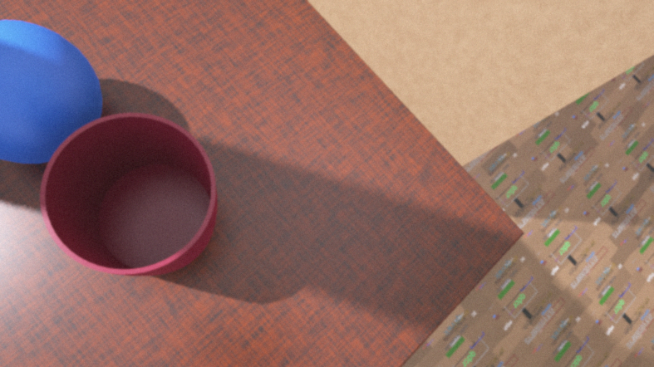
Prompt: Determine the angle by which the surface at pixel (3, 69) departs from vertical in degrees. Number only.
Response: 79

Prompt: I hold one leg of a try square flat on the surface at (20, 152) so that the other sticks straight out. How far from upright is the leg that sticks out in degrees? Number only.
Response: 77

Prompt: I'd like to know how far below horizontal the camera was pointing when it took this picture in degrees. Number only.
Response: 70

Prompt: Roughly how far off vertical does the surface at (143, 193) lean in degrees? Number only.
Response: 90

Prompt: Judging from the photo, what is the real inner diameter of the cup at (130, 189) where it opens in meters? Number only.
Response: 0.067

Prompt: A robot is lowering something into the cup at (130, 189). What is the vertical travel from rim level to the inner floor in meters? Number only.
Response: 0.059

